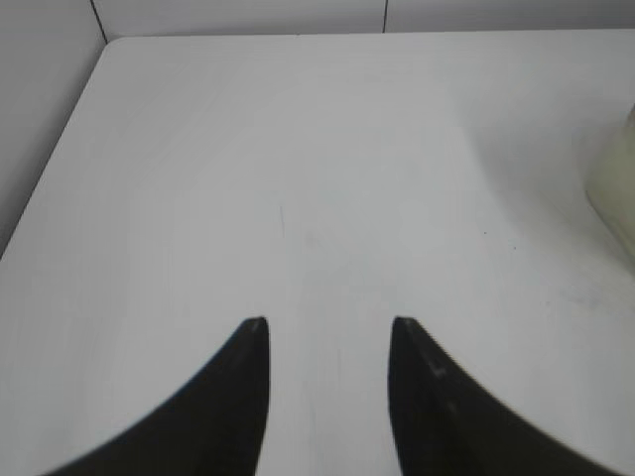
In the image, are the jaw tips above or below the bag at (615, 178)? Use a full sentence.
In the image, the jaw tips are below the bag at (615, 178).
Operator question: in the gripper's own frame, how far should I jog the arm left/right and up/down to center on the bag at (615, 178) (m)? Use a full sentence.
To center the bag at (615, 178) on the tool axis, the gripper moves 0.238 m to the right and 0.035 m down.
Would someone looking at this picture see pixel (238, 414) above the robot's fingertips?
No.
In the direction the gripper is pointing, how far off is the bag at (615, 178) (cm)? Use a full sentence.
In the pointing direction, the distance still to close between the jaws and the bag at (615, 178) is 28.9 cm.
